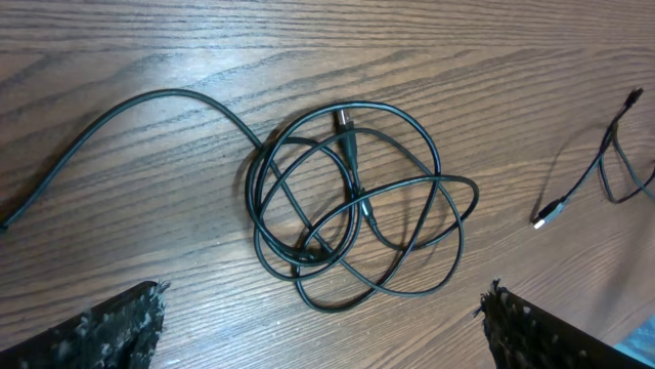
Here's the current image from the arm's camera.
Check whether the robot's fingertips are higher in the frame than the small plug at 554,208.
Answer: No.
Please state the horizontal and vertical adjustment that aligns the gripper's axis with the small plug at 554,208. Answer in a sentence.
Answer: It's 11.1 inches to the right and 5.3 inches down in the gripper's frame.
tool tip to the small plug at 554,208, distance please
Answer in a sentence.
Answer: From the fingertips, the distance to the small plug at 554,208 comes to 16.7 inches.
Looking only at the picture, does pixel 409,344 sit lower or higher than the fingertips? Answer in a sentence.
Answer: Pixel 409,344 is lower in the picture.
